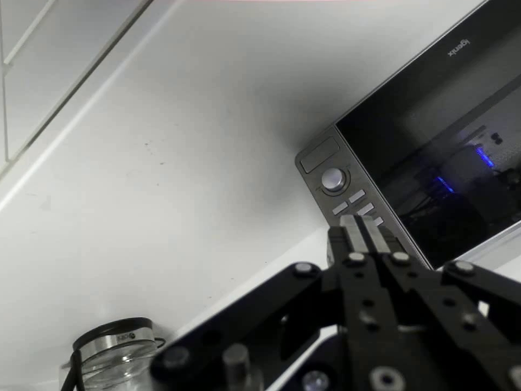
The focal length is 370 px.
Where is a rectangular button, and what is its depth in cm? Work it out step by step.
Position in the image: (326, 148)
Edge pixels: (303, 167), (335, 142)
Size in the image = √((335 − 303)² + (167 − 142)²) = 41 px
Actual size ≈ 5.8 cm
Distance = focal length × actual size ÷ size in the image = 370 × 5.8 ÷ 41 = 52.3 cm
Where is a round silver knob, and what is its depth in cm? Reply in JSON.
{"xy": [334, 175], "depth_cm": 49.0}
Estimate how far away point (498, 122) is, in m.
0.424
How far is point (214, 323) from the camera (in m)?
0.096
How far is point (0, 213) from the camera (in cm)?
42.1
